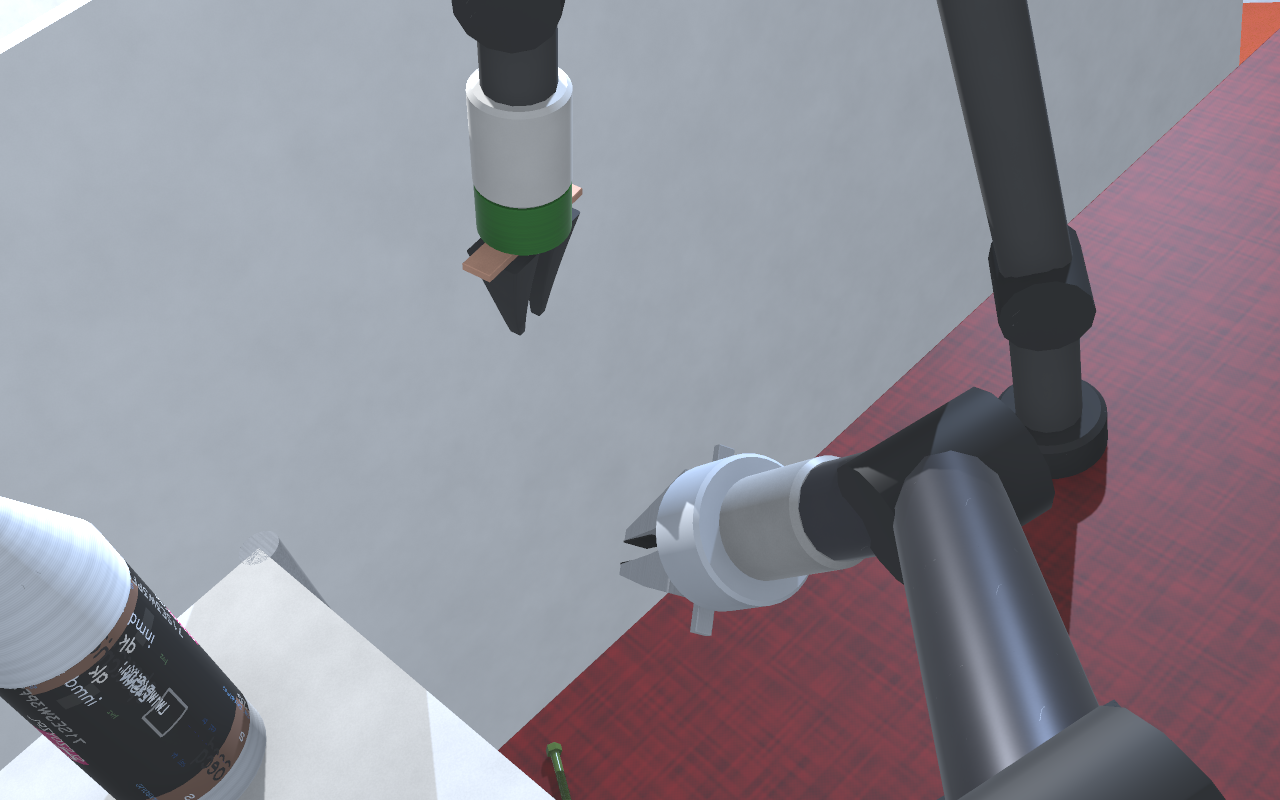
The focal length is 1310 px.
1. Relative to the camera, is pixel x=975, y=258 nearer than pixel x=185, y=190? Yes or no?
No.
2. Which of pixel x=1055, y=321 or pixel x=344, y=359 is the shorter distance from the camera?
Pixel x=1055, y=321.
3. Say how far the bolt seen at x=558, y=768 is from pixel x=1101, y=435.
0.435 m.
